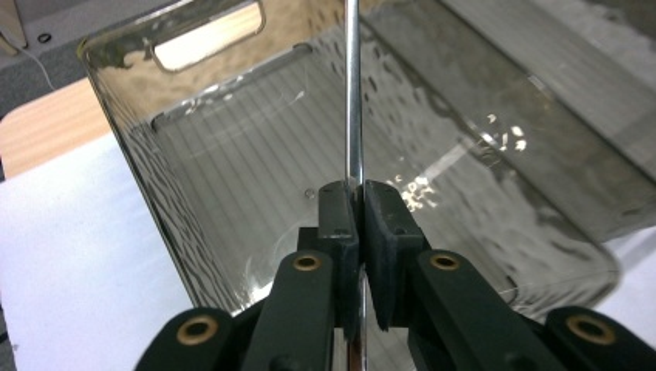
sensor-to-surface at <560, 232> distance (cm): 14.9
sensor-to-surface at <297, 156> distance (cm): 24.7
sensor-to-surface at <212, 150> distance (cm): 25.2
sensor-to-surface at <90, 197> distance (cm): 24.0
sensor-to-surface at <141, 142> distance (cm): 20.7
